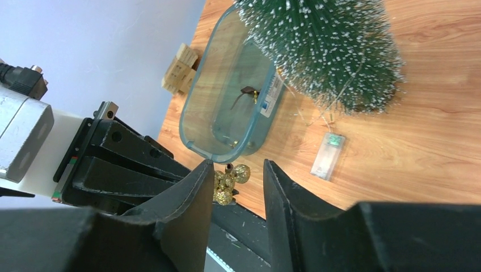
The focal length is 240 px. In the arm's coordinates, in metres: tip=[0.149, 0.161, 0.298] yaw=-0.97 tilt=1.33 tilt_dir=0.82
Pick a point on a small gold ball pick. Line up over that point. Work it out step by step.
Small gold ball pick: at (241, 170)
Spot straight below the gripper: (370, 200)
Gap right in the image ≈ -0.011 m
Gap up in the image ≈ 0.002 m
Image right, in the arm's axes = (cos(yaw), sin(yaw)) = (cos(-0.97), sin(-0.97)) = (0.565, -0.825)
Image up, in the arm's axes = (-sin(yaw), cos(yaw)) = (0.825, 0.565)
Move = gap right · image right + gap up · image up = -0.011 · (0.565, -0.825) + 0.002 · (0.825, 0.565) = (-0.005, 0.010) m
Target = tip + move = (0.149, 0.161) + (-0.005, 0.010) = (0.144, 0.171) m
Distance to move = √((-0.005)² + 0.010²) = 0.011 m
Lined up before moving (within 0.02 m)? 0.011 < 0.02, so yes
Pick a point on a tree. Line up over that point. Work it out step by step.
Tree: at (324, 38)
Spot straight below the gripper: (370, 200)
Gap right in the image ≈ 0.057 m (as if seen from straight overhead; perspective puts the point's pixel left of the landing spot)
Gap up in the image ≈ 0.088 m
Image right, in the arm's axes = (cos(yaw), sin(yaw)) = (cos(-0.97), sin(-0.97)) = (0.565, -0.825)
Image up, in the arm's axes = (-sin(yaw), cos(yaw)) = (0.825, 0.565)
Move = gap right · image right + gap up · image up = 0.057 · (0.565, -0.825) + 0.088 · (0.825, 0.565) = (0.105, 0.003) m
Target = tip + move = (0.149, 0.161) + (0.105, 0.003) = (0.254, 0.164) m
Distance to move = √(0.105² + 0.003²) = 0.105 m
Lined up before moving (within 0.02 m)? 0.105 ≥ 0.02, so no
